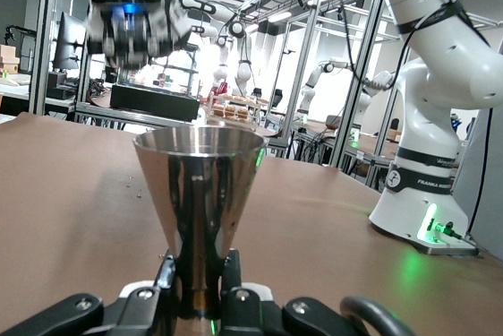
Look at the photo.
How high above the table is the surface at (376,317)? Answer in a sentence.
Measured up from the table, the surface at (376,317) is at 187 millimetres.

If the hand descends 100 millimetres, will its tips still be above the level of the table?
Yes.

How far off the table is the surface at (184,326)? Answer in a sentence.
Relative to the table, the height of the surface at (184,326) is 149 millimetres.

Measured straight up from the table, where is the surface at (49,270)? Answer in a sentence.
The surface at (49,270) is 0 millimetres above the table.

